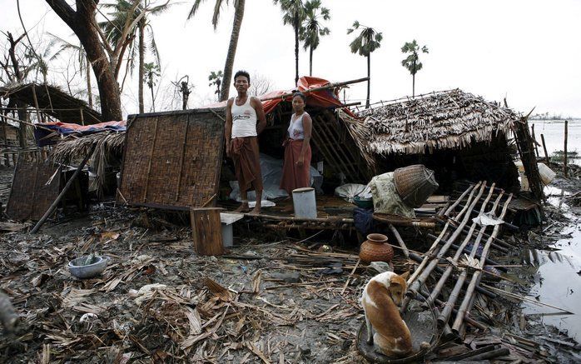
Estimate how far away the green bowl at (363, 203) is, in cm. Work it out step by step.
Opposite edges: (353, 201), (373, 203)
Physical span: about 31.3 cm
Apparent span = sqrt((373 - 353)^2 + (203 - 201)^2) = 20 px
Focal length: about 320 px
Distance = focal length * physical span / apparent span = 320 * 31.3 / 20 = 500.8 cm
